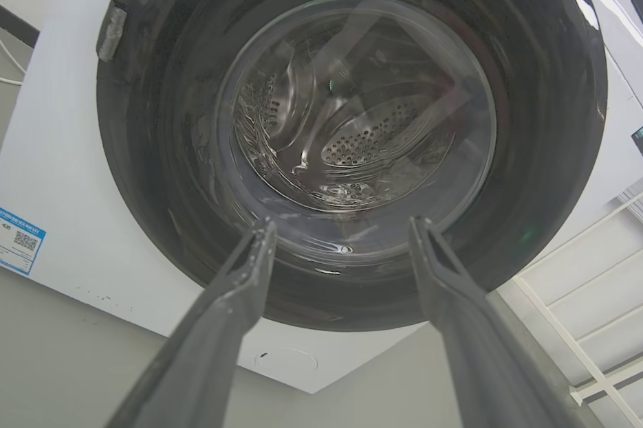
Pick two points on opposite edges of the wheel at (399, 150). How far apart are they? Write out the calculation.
Real span ≈ 50.8 cm
Edge pixels: (104, 150), (597, 150)
Span in the image = 597 - 104 = 493 px
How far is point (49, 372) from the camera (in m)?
0.457
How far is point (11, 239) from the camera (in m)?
0.443
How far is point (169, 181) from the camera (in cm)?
37.6
